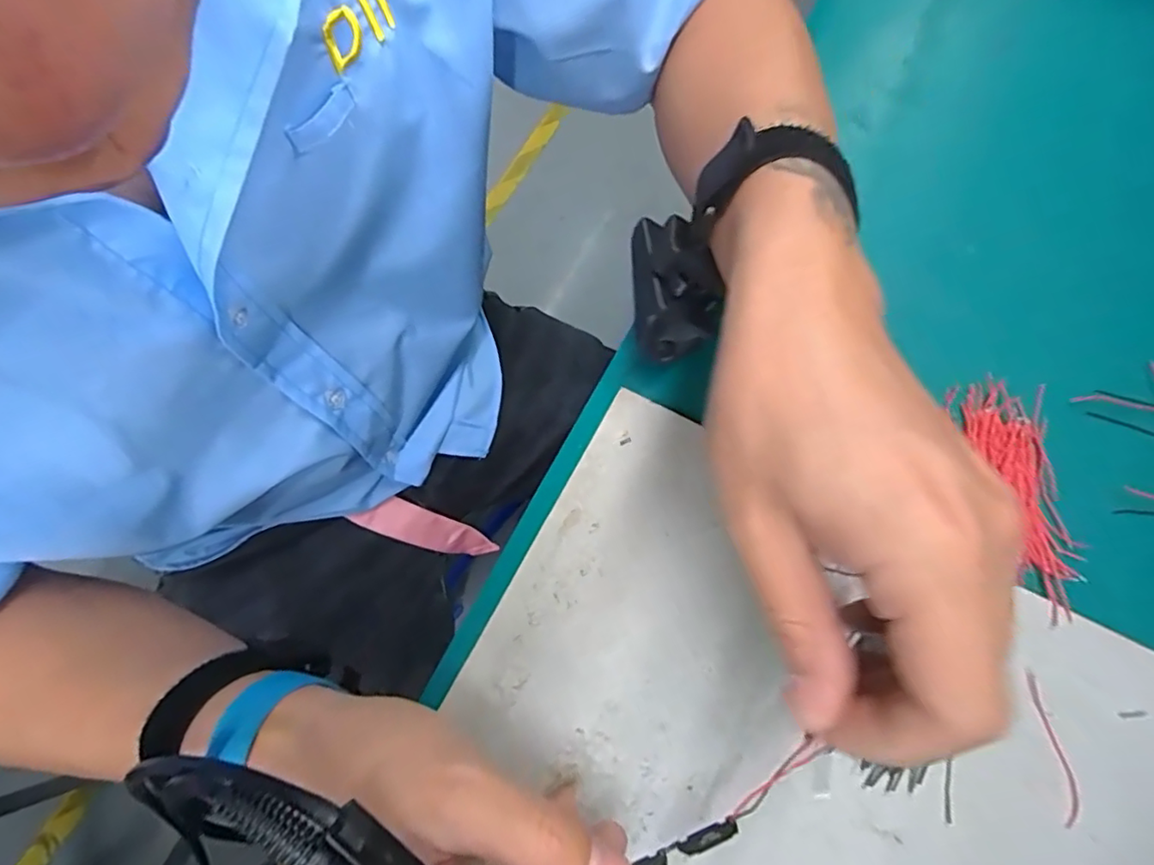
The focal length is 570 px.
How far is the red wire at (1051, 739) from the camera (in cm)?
23.5
